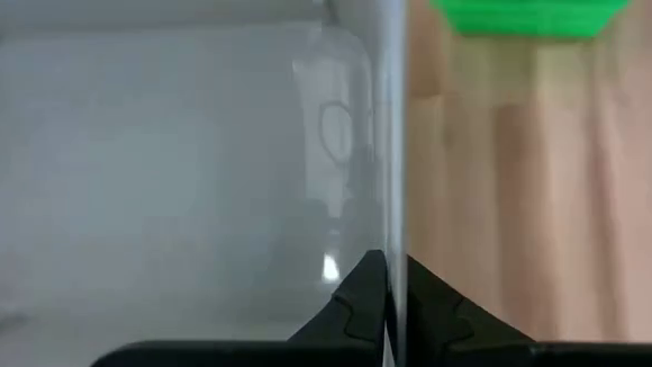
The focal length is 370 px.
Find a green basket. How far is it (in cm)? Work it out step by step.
Location: (563, 18)
Edges: (447, 19), (610, 19)
Apparent size = 610 - 447 = 163 px
Physical size: about 13.3 cm
Distance from the camera = focal length * physical size / apparent size = 370 * 13.3 / 163 = 30.2 cm
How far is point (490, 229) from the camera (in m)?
0.317
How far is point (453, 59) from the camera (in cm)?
35.9
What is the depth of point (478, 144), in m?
0.334
